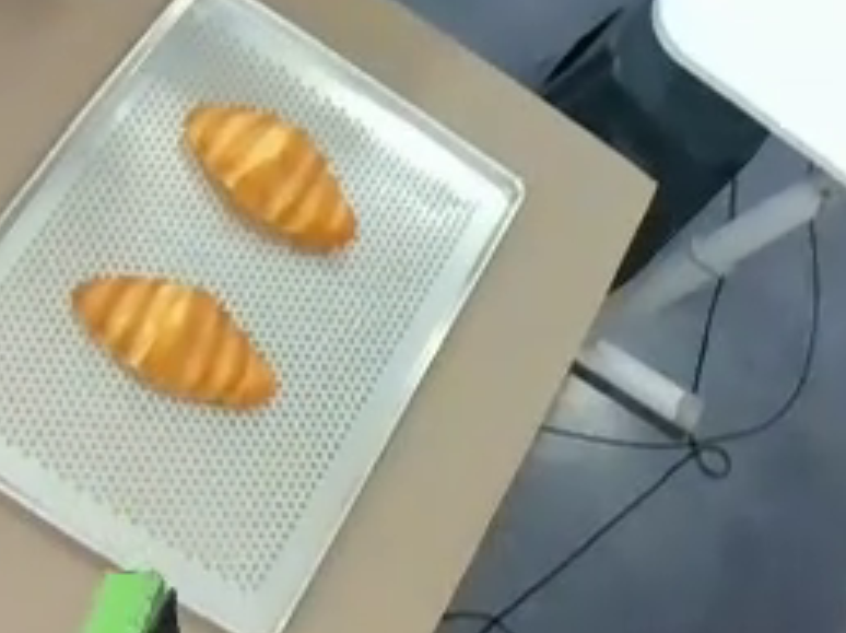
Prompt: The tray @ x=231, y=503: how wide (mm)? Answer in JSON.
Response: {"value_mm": 307}

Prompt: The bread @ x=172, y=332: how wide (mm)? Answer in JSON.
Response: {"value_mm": 69}

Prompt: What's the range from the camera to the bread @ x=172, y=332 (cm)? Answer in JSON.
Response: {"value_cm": 74.3}

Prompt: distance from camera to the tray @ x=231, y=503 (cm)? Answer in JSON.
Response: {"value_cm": 76.8}

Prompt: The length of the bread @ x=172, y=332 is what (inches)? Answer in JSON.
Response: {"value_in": 4.9}

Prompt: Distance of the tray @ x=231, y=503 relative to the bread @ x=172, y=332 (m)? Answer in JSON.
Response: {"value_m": 0.122}

